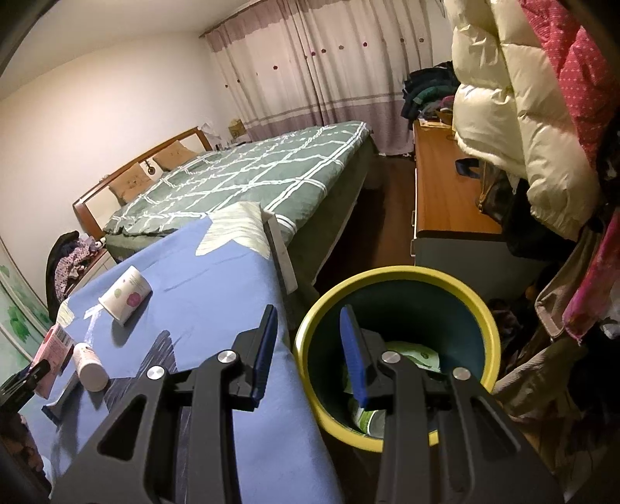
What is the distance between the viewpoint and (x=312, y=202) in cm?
90.2

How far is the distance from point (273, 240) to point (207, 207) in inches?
28.76

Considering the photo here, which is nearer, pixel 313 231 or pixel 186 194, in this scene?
pixel 313 231

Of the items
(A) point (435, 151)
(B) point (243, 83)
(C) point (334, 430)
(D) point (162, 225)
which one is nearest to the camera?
(C) point (334, 430)

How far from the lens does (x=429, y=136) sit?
1.163 m

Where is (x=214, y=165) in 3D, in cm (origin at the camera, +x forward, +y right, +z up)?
(202.8, -88.1, 83.6)

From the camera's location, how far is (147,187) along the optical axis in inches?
74.92

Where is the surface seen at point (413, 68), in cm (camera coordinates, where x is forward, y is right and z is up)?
(189.0, 119.8, 210.0)

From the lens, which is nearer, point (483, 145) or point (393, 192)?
point (483, 145)

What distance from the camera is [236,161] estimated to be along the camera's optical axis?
183.0 cm

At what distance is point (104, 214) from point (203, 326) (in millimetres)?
2403

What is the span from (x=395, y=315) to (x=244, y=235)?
0.860ft

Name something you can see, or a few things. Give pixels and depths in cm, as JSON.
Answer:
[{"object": "wooden desk", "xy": [446, 194], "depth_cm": 64.0}, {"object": "yellow-rimmed bin", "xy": [395, 271], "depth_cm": 30.1}]

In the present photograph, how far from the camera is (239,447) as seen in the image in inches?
5.33

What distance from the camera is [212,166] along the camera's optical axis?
2039mm

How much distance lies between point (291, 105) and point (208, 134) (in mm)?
1191

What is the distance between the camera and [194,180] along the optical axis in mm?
1804

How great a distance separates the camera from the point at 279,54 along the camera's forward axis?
219.2cm
